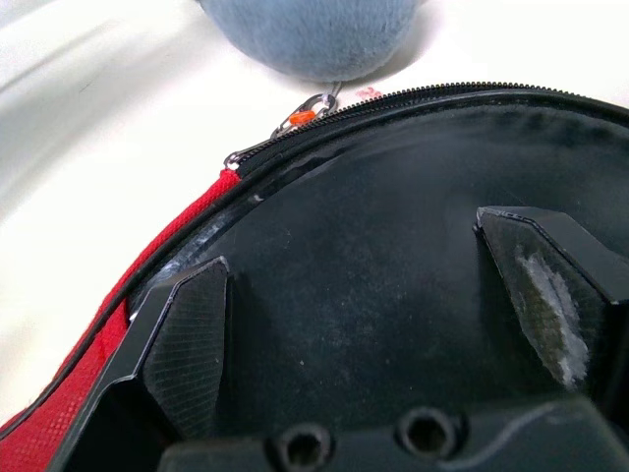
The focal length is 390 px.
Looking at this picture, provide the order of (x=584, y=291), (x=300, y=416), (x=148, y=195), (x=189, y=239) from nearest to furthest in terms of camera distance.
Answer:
1. (x=584, y=291)
2. (x=300, y=416)
3. (x=189, y=239)
4. (x=148, y=195)

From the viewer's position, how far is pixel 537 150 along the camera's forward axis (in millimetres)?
113

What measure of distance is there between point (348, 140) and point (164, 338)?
0.258 feet

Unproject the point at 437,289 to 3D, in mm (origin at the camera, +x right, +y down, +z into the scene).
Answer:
(32, 13, 96)

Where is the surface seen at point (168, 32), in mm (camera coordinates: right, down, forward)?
(-74, -106, 201)

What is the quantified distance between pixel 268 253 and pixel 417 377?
0.048 meters

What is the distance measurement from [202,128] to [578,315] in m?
0.144

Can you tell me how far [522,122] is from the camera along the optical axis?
0.115 meters

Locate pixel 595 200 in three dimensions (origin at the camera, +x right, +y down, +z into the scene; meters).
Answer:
(0.077, -0.010, 0.104)

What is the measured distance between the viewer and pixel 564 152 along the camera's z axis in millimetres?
111

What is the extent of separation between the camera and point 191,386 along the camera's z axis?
0.073 metres

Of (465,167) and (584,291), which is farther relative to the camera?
(465,167)

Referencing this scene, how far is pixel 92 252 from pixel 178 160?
1.85 inches

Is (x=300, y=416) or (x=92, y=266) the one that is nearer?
(x=300, y=416)

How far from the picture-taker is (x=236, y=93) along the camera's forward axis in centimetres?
16.8

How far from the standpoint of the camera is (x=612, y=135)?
110 mm

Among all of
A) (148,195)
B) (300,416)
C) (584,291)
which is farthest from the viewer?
(148,195)

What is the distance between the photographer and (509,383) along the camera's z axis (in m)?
0.081

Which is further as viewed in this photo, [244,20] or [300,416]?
[244,20]

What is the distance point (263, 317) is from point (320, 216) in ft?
0.105

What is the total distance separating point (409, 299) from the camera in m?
0.095

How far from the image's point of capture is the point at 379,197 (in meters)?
0.111
